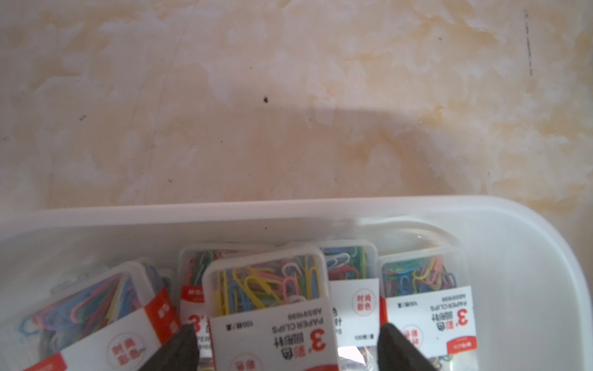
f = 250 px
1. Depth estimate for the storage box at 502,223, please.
0.11 m
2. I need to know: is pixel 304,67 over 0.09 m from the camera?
yep
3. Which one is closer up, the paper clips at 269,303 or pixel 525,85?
the paper clips at 269,303
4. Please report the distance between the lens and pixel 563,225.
0.18 m
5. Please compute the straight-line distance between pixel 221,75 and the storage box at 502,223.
0.16 m
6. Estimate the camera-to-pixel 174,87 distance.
0.15 m
